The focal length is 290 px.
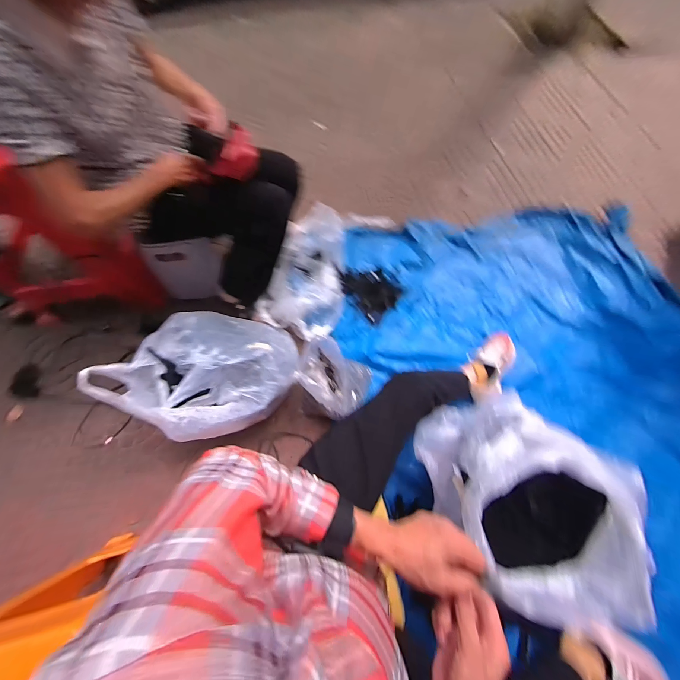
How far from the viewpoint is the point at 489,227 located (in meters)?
1.152

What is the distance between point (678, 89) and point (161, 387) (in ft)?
8.367

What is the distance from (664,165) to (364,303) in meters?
1.631

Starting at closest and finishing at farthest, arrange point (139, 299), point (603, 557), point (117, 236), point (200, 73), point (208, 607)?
point (208, 607), point (603, 557), point (117, 236), point (139, 299), point (200, 73)

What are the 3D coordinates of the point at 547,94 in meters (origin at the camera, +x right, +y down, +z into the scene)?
(0.979, -1.158, 1.367)

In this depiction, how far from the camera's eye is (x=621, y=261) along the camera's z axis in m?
1.053

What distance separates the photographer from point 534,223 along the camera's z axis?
117.4 cm

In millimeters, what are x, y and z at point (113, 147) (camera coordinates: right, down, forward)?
(-510, -433, 651)

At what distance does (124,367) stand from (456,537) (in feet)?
2.606

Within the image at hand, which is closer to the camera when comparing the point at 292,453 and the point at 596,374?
the point at 292,453

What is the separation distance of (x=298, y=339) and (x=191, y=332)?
12.46 inches

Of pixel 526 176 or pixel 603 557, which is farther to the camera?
pixel 526 176

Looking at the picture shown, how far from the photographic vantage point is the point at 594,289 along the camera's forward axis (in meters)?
1.078

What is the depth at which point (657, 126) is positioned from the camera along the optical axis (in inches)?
57.12

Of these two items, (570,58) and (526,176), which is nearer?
(526,176)

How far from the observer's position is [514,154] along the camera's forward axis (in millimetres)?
1409

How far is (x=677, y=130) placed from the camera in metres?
1.346

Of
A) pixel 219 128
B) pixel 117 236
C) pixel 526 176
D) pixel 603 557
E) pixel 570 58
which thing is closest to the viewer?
pixel 603 557

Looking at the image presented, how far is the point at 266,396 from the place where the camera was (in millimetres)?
726

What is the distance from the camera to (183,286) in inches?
37.97

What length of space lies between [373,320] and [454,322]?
287 mm

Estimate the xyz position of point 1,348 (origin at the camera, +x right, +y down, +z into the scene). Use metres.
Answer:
(-1.282, 0.032, 1.096)

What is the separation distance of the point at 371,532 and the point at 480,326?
2.853ft
